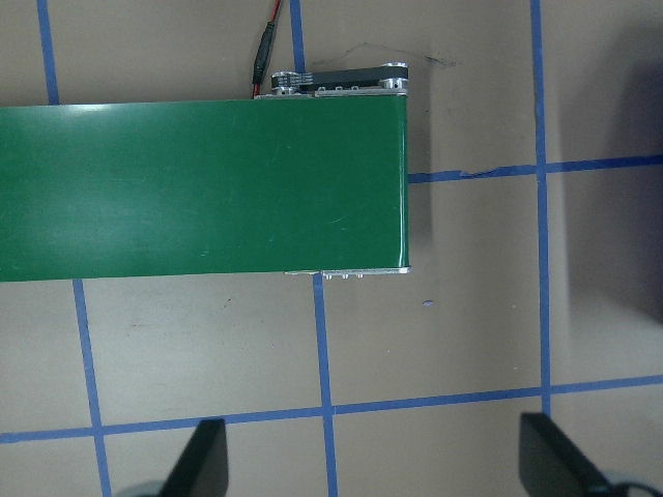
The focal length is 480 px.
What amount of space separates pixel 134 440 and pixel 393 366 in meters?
0.288

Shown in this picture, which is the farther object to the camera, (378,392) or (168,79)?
(378,392)

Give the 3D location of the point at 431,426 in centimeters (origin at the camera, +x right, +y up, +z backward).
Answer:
(10.2, -19.7, -52.0)

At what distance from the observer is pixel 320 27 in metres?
0.466

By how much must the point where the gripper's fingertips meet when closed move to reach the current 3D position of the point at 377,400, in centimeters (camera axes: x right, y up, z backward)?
(3.2, -10.6, -35.4)

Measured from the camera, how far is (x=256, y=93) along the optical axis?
468mm

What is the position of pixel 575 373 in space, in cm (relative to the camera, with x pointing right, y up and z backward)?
(25.8, -13.9, -51.9)

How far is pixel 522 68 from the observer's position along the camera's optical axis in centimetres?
47.8

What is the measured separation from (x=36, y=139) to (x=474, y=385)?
484mm

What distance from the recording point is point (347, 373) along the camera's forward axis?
0.509 meters

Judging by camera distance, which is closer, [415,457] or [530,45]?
[530,45]

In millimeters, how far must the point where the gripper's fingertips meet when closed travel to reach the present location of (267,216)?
283

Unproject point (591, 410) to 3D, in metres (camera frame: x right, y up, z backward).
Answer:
(0.279, -0.182, -0.525)

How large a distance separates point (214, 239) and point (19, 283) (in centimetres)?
23.0

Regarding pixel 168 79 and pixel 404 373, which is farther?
pixel 404 373

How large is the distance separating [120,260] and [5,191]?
0.113 meters

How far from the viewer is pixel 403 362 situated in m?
0.510

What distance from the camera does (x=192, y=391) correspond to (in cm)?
50.6

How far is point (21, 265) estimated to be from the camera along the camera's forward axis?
1.367 feet

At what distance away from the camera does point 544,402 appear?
1.711ft

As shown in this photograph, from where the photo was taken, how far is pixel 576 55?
0.478 meters

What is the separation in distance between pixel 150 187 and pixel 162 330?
0.163 m

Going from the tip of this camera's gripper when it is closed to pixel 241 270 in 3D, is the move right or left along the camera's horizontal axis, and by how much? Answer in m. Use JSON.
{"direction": "left", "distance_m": 0.096}

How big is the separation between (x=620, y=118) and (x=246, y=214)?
15.32 inches

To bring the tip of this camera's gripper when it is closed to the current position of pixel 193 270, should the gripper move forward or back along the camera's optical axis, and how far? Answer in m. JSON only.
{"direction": "forward", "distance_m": 0.263}
